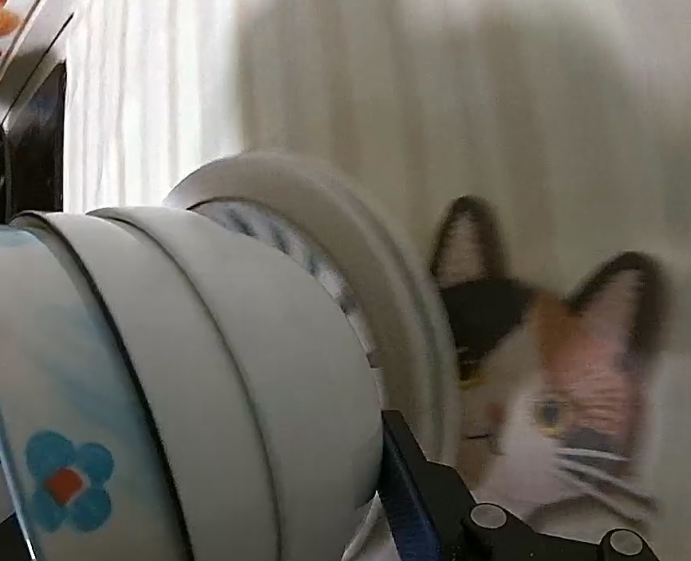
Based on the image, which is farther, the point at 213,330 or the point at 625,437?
the point at 625,437

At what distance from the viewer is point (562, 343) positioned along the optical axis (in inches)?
6.01

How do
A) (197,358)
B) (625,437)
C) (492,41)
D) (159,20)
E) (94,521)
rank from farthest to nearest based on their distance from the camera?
(159,20) → (492,41) → (625,437) → (197,358) → (94,521)

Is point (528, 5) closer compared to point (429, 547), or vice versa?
point (429, 547)

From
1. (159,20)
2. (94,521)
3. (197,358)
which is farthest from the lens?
(159,20)

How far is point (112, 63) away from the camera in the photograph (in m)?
0.35

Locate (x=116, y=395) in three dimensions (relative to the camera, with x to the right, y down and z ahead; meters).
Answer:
(-0.033, 0.017, 0.065)

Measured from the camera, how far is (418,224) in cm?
18.7

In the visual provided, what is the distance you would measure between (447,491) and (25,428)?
77 mm

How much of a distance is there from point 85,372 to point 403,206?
0.483 feet

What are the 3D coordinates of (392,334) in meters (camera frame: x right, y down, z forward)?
(0.014, 0.016, 0.149)

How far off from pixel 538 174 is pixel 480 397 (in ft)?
0.27

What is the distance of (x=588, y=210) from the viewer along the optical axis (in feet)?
0.48

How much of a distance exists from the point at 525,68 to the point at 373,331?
0.347ft

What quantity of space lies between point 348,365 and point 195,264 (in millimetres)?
39

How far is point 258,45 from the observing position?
0.24 metres

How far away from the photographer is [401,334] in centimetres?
14.7

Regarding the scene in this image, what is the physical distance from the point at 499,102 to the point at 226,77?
6.38 inches

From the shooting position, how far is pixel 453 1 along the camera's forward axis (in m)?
0.17

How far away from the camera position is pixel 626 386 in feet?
0.45

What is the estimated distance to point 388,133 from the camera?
192 millimetres

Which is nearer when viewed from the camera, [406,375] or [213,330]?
[213,330]

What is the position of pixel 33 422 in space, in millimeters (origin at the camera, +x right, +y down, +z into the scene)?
(-40, 19, 53)
